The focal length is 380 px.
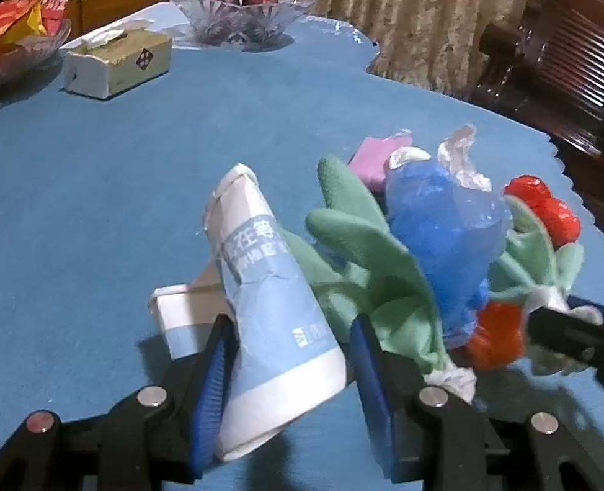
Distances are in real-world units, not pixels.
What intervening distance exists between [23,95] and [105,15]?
909 millimetres

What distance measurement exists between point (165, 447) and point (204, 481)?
0.096 metres

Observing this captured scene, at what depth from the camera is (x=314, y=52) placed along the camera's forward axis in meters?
0.628

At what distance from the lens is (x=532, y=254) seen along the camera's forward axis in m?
0.177

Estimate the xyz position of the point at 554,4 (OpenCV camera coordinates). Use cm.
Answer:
(121.9, -113.3, 125.0)

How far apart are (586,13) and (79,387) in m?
2.145

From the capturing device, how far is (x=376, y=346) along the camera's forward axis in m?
0.098

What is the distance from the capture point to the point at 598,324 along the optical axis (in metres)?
0.125

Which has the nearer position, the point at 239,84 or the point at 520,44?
the point at 239,84

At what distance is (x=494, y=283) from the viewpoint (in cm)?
18.3

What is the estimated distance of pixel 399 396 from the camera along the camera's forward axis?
78 millimetres

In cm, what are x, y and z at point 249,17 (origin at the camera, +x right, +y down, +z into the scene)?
(-8.2, -36.4, 53.0)

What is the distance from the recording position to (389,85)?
19.55 inches

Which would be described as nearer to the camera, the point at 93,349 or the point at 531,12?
the point at 93,349

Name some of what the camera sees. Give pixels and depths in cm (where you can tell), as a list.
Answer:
- tissue box [120, 62]: 35.8 cm
- glass fruit bowl [241, 13]
- dark wooden chair [582, 55]: 127.8 cm
- glove [370, 254]: 14.3 cm
- crushed blue-and-white paper cup [271, 304]: 9.8 cm

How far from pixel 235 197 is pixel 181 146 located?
23.4 centimetres

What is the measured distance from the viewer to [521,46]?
106.6cm

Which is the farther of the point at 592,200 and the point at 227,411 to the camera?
the point at 592,200
